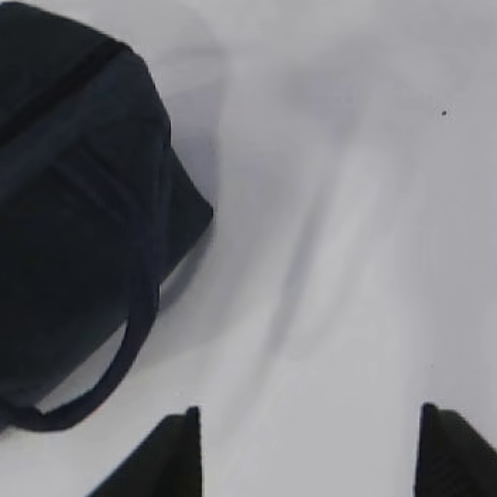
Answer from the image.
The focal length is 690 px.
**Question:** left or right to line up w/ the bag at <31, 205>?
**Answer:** Should be left.

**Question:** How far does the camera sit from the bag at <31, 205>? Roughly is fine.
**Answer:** 34 cm or so.

